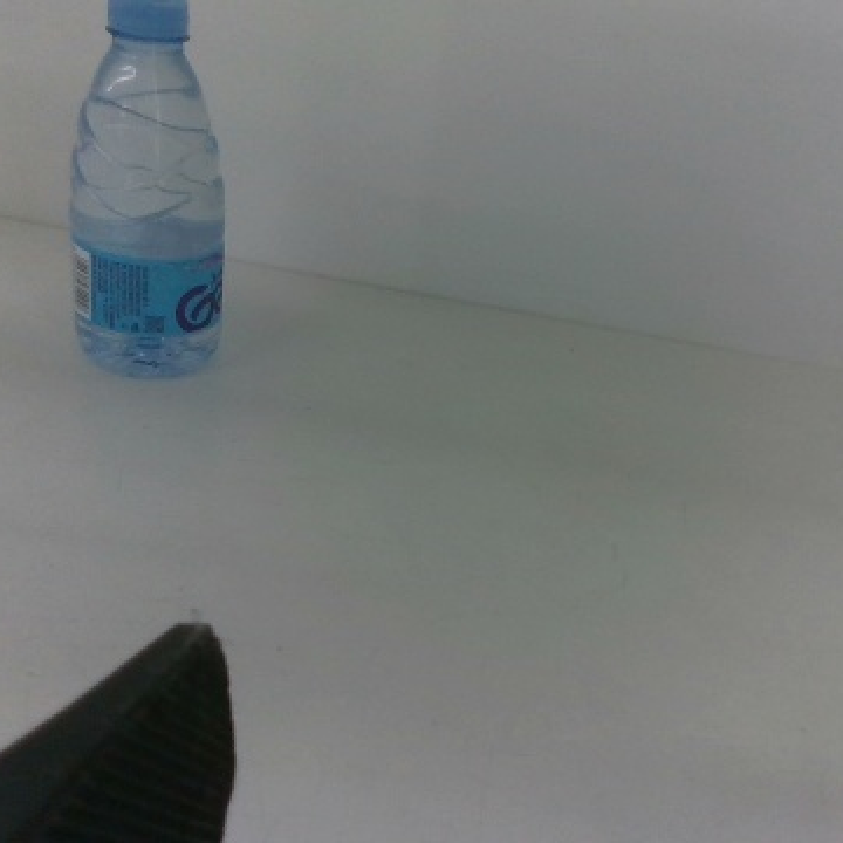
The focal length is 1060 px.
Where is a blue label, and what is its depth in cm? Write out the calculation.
Position in the image: (141, 296)
Endpoints: (77, 288), (222, 295)
Size in pixels = sqrt((222 - 77)^2 + (295 - 288)^2) = 145 px
Actual size: about 6.4 cm
Distance = focal length * actual size / size in pixels = 1060 * 6.4 / 145 = 46.8 cm
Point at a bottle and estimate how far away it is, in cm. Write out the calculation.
Position in the image: (148, 183)
Endpoints: (73, 188), (223, 188)
Size in pixels = 223 - 73 = 150 px
Actual size: about 6.4 cm
Distance = focal length * actual size / size in pixels = 1060 * 6.4 / 150 = 45.2 cm
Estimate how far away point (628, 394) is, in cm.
58.2
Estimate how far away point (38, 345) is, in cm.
49.6
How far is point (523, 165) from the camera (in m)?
0.61
